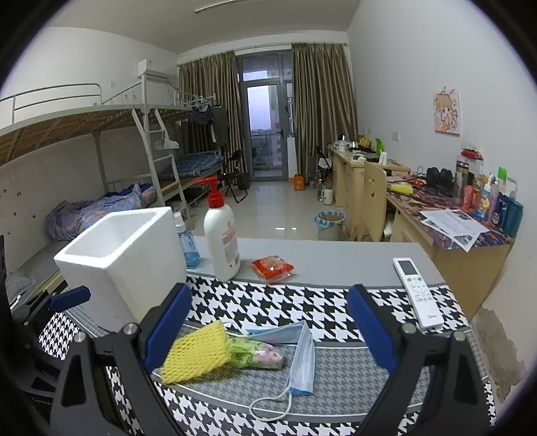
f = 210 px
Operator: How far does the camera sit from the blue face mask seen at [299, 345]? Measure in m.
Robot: Around 0.217 m.
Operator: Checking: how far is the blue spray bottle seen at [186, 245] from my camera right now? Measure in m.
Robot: Around 0.418 m.
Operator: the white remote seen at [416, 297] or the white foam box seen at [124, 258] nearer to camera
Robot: The white foam box.
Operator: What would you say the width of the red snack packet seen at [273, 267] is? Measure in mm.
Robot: Around 74 mm.
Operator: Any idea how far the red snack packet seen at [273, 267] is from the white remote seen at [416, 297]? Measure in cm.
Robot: Around 27.6 cm.
